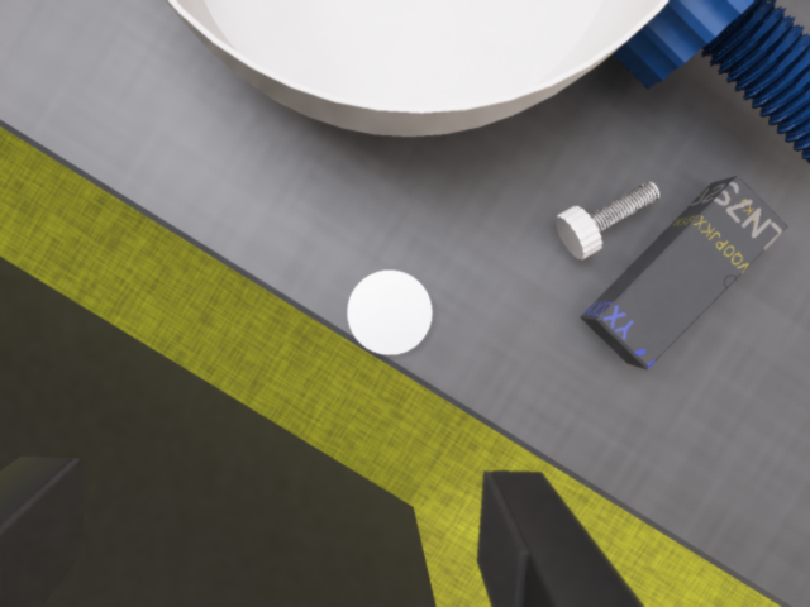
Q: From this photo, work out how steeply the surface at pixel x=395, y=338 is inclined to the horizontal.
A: approx. 0°
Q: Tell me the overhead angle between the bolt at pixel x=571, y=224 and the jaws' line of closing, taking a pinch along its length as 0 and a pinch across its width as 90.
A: approx. 32°
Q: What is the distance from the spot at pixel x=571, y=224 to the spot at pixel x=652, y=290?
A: approx. 3 cm
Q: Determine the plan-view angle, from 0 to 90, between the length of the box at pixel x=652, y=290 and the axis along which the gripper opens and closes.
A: approx. 48°
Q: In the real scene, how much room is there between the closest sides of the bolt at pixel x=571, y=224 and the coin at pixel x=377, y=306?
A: approx. 4 cm
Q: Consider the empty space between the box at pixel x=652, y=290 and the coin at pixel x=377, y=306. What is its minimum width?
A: approx. 4 cm
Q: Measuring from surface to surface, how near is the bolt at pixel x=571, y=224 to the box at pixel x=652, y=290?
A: approx. 1 cm
